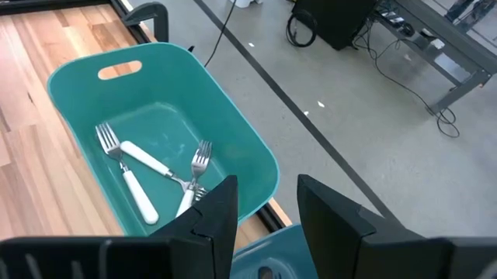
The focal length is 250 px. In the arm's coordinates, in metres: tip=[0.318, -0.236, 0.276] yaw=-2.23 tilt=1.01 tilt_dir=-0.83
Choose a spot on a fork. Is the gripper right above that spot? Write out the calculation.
Fork: at (109, 142)
Going straight down, the gripper lands at: (200, 275)
Error right in the image ≈ -0.157 m
Error up in the image ≈ 0.171 m
Image right, in the arm's axes = (cos(yaw), sin(yaw)) = (cos(-2.23), sin(-2.23)) = (-0.612, -0.790)
Image up, in the arm's axes = (-sin(yaw), cos(yaw)) = (0.790, -0.612)
Move = error right × image right + error up × image up = -0.157 × (-0.612, -0.790) + 0.171 × (0.790, -0.612) = (0.231, 0.019) m
Target = tip + move = (0.318, -0.236) + (0.231, 0.019) = (0.549, -0.217) m
Length of the move = √(0.231² + 0.019²) = 0.232 m
Lined up (within 0.02 m)? 0.232 ≥ 0.02, so no
